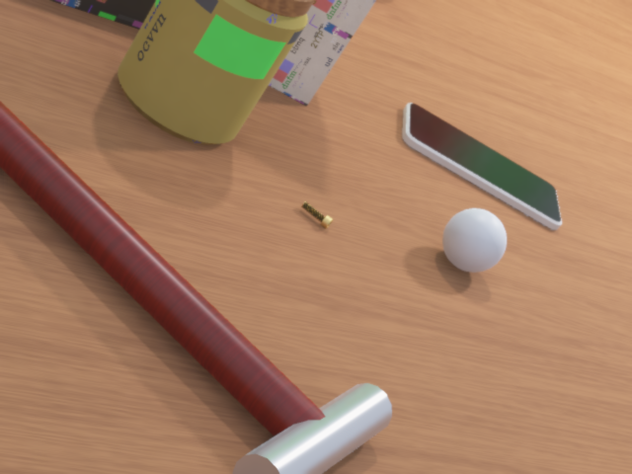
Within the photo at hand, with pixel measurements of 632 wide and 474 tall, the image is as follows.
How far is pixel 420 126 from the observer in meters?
1.04

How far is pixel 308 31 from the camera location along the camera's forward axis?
948 mm

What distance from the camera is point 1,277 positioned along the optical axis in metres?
0.64

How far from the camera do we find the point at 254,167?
2.824 ft

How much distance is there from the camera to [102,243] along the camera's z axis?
2.201ft

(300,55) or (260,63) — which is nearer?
(260,63)

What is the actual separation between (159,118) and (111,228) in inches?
6.52

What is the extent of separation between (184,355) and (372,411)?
0.320 feet

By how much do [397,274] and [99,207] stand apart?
0.24m

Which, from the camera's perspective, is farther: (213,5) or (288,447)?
(213,5)

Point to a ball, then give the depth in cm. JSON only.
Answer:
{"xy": [474, 240], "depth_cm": 88.1}

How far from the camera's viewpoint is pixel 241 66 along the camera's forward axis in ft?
2.65

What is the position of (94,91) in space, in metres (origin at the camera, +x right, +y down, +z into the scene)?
(-0.136, -0.089, 0.824)

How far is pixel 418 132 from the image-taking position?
3.388 feet

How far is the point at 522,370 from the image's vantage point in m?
0.84

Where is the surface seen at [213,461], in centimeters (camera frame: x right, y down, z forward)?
(-4.7, 10.3, 61.5)

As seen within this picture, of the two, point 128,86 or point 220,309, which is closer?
point 220,309

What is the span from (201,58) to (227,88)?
0.03 meters
